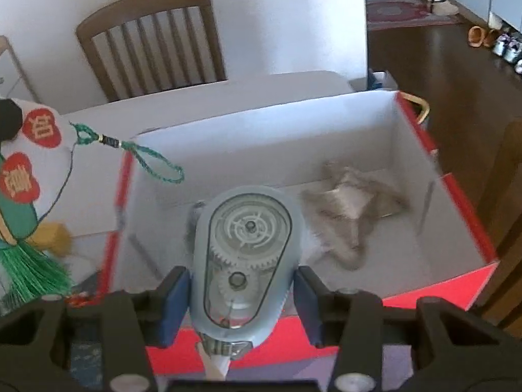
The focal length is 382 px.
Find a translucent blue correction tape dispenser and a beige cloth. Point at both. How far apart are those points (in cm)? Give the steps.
Translucent blue correction tape dispenser: pixel (245, 262), depth ≈ 12.9 cm
Beige cloth: pixel (349, 204), depth ≈ 35.7 cm
Gap across the image ≈ 10.2 cm
Depth gap = 35.7 - 12.9 = 22.8 cm
Straight-line distance = √(gap across the image² + depth gap²) = √(10.2² + 22.8²) = 25.0 cm
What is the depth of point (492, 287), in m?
0.928
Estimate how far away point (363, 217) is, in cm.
35.6
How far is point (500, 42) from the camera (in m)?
1.839
